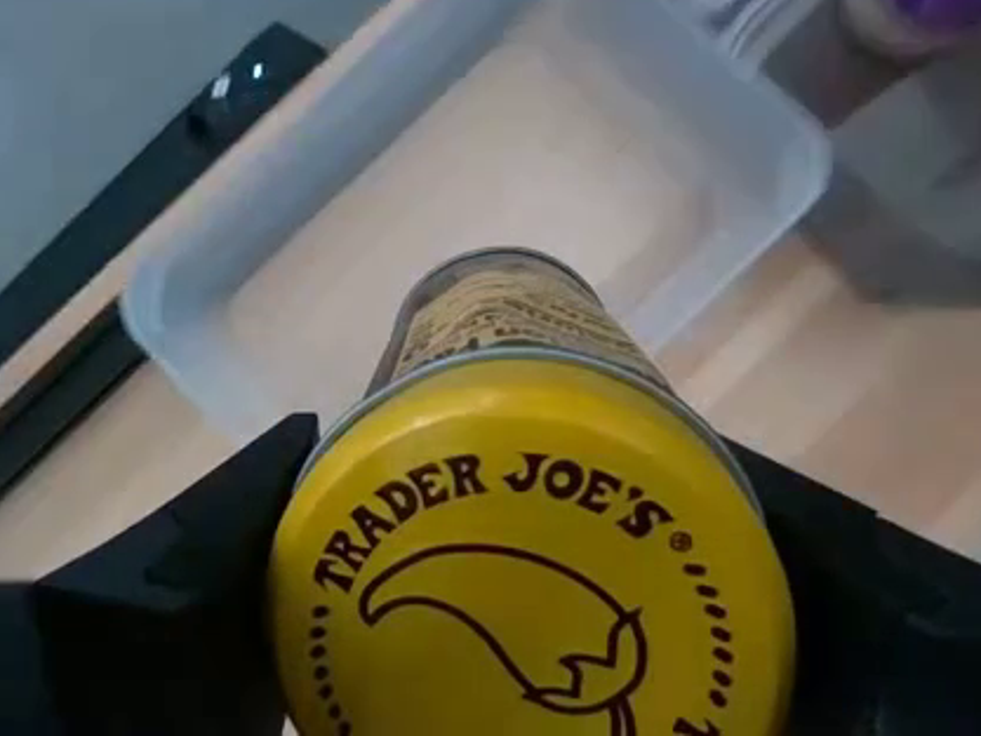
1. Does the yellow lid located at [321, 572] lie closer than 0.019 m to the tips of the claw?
No
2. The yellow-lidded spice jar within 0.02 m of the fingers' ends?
No
